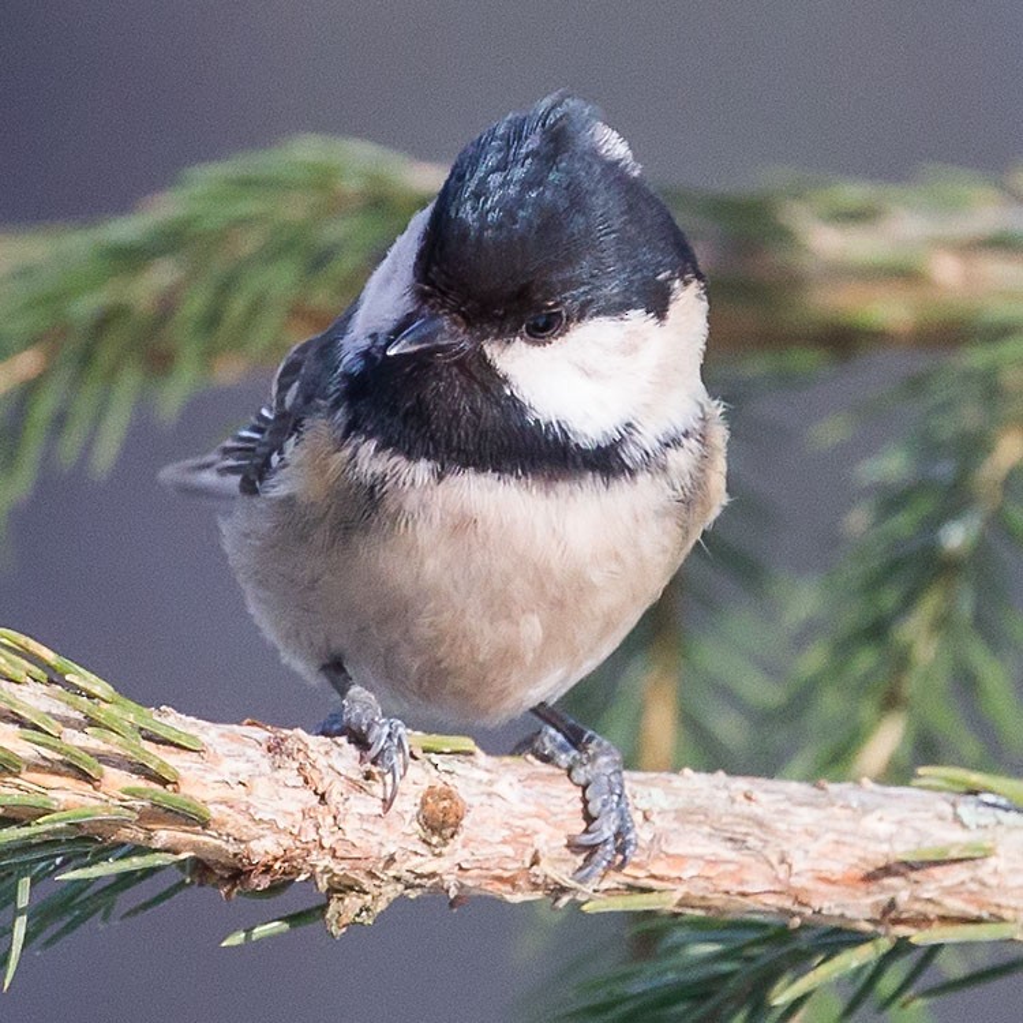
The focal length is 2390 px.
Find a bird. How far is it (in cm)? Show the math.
Pixel: (488, 456)
Edge pixels: (385, 810), (587, 107)
Span in the image = √((587 − 385)² + (810 − 107)²) = 731 px
Physical span ≈ 6.9 cm
Distance = focal length × physical span / span in the image = 2390 × 6.9 / 731 = 22.6 cm
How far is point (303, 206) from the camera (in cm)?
24.7
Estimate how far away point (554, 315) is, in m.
0.218
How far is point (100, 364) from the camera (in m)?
0.244
